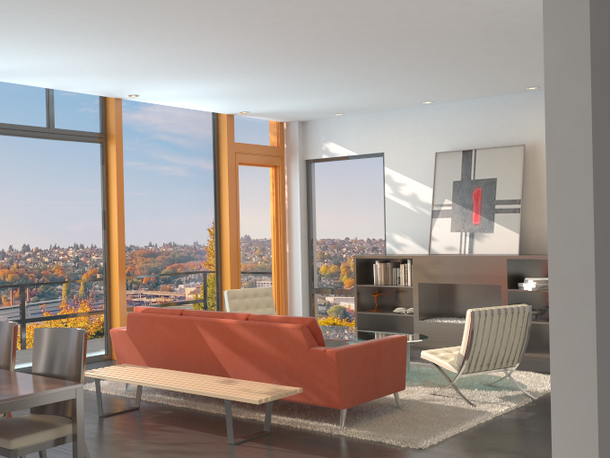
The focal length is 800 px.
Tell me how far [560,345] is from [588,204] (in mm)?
683

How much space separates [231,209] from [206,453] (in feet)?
19.6

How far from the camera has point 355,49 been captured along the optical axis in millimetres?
7309

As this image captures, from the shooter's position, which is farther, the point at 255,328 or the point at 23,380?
the point at 255,328

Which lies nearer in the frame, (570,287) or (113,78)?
(570,287)

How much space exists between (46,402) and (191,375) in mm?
2387

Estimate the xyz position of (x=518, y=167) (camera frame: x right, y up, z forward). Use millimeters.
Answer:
(2592, 745, 9776)

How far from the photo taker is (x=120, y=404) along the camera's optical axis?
699cm

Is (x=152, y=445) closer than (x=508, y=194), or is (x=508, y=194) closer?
(x=152, y=445)

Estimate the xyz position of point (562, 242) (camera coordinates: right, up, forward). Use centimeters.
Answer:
(122, -6, 384)

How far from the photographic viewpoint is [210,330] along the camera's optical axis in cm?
651

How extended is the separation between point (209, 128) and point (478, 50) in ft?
15.1

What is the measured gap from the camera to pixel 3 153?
334 inches

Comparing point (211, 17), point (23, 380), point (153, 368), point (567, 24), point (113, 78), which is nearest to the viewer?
point (567, 24)

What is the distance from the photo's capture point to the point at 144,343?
7057mm

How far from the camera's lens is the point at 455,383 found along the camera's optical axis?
7401 millimetres

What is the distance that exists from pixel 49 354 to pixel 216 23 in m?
2.97

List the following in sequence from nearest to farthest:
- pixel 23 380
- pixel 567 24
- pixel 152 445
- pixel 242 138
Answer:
1. pixel 567 24
2. pixel 23 380
3. pixel 152 445
4. pixel 242 138

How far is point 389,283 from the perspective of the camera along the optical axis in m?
10.5

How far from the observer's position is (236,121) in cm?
1132

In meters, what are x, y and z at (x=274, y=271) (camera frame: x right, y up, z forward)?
(-0.45, -0.64, 11.94)

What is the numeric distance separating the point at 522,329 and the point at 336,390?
6.54 feet

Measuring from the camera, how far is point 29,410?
6.78 metres
